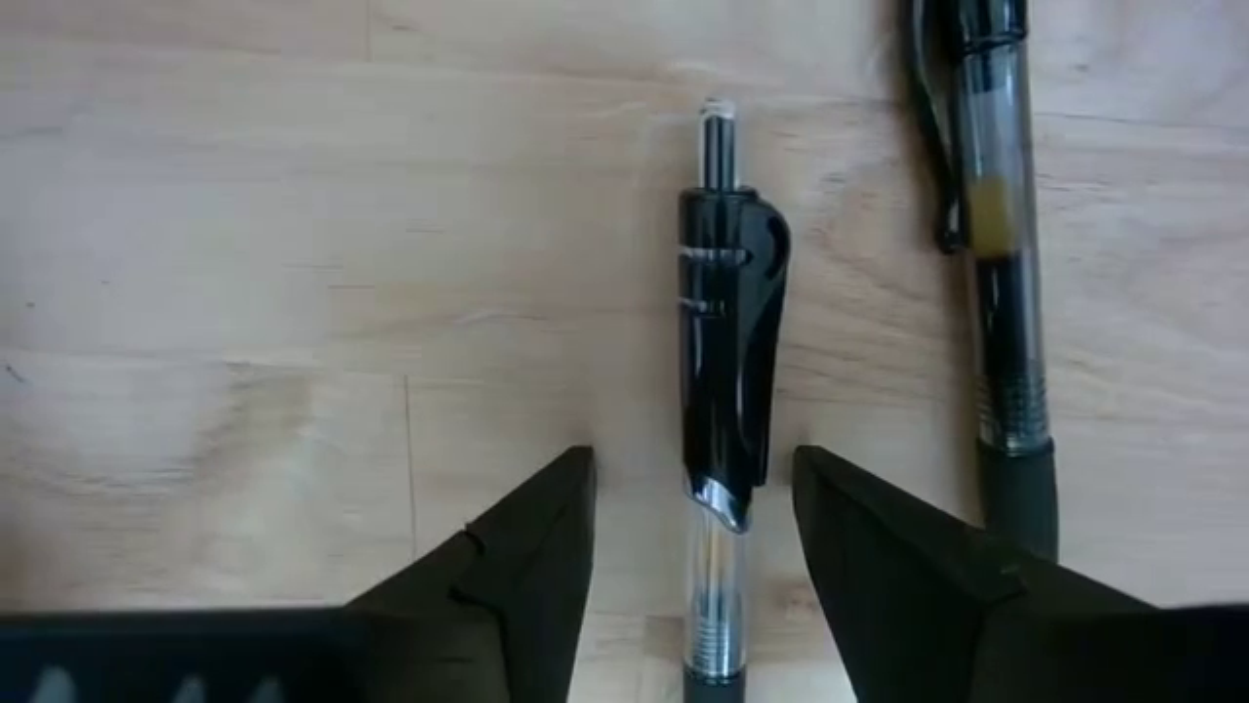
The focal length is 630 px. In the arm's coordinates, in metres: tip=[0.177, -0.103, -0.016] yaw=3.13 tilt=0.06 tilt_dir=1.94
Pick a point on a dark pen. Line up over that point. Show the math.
Dark pen: pixel (734, 231)
Spot straight below the gripper: (687, 468)
Offset right in the image ~ 0.005 m
Offset up in the image ~ 0.043 m
Image right, in the arm's axes = (cos(yaw), sin(yaw)) = (cos(3.13), sin(3.13)) = (-1.000, 0.012)
Image up, in the arm's axes = (-sin(yaw), cos(yaw)) = (-0.012, -1.000)
Move = offset right * image right + offset up * image up = 0.005 * (-1.000, 0.012) + 0.043 * (-0.012, -1.000) = (-0.006, -0.043) m
Target = tip + move = (0.177, -0.103) + (-0.006, -0.043) = (0.171, -0.146) m
Length of the move = sqrt((-0.006)**2 + (-0.043)**2) = 0.043 m
Lined up already (within 0.02 m)? 0.043 >= 0.02, so no
